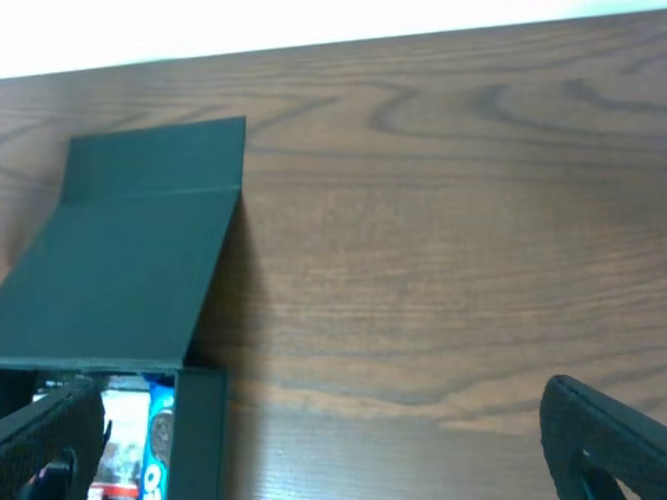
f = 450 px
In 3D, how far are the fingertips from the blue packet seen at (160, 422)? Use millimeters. Roughly 278 mm.
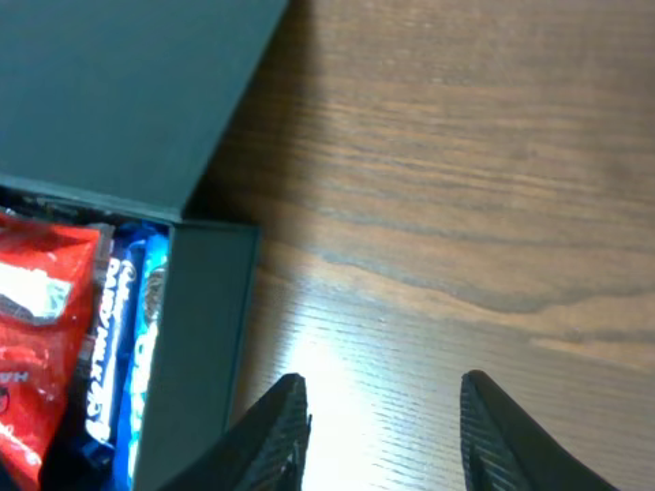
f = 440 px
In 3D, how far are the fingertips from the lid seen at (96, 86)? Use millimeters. Roughly 237 mm.
